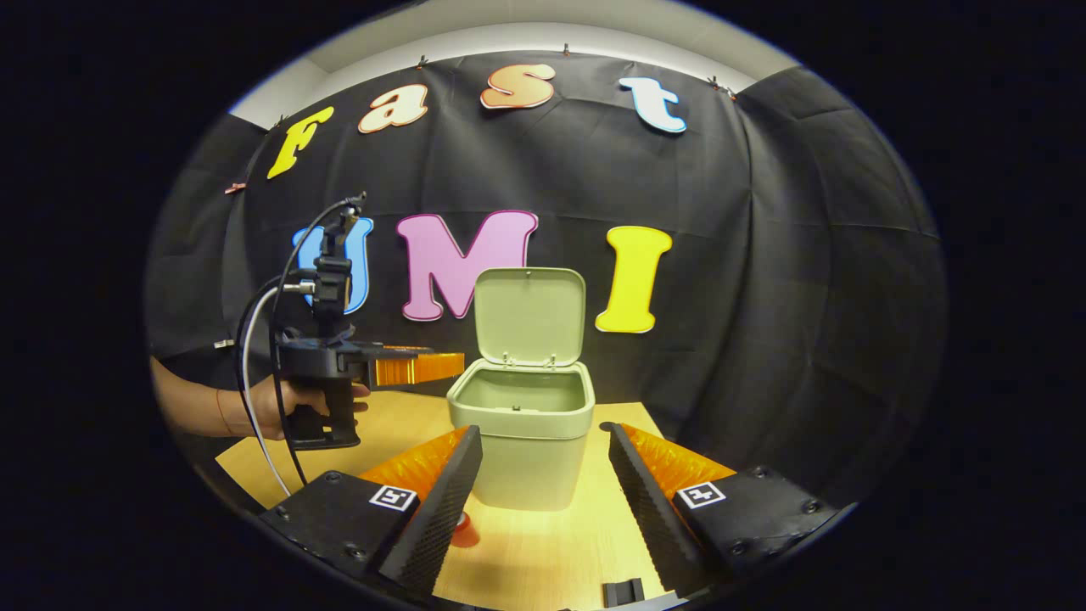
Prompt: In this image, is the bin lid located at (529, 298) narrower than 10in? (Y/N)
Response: Y

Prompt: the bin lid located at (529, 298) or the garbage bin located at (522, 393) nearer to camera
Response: The bin lid is the nearer one.

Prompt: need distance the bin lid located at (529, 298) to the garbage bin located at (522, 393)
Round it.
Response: I'd say 9in.

